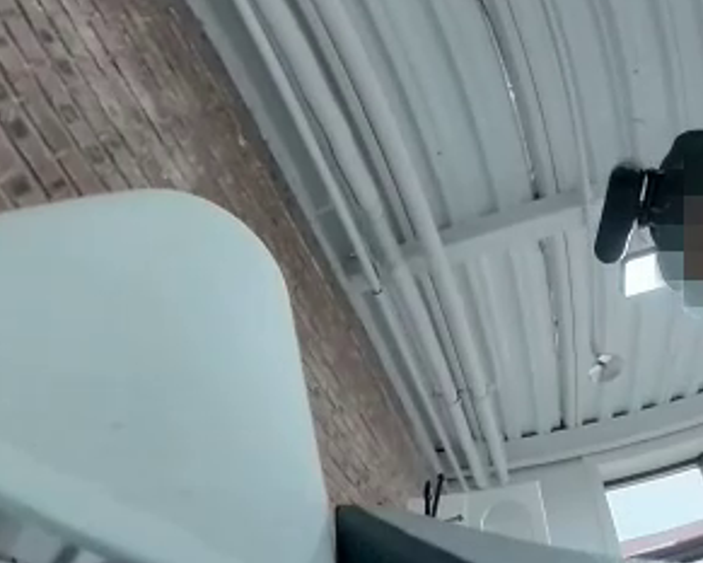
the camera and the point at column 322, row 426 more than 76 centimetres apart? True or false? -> True.
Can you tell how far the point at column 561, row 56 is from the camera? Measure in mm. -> 1171 millimetres.
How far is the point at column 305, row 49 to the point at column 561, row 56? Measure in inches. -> 36.0 inches.
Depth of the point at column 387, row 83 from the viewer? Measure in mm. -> 1514 millimetres.
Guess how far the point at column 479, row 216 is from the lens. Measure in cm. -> 176.7 centimetres.
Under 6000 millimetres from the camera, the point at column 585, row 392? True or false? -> True.
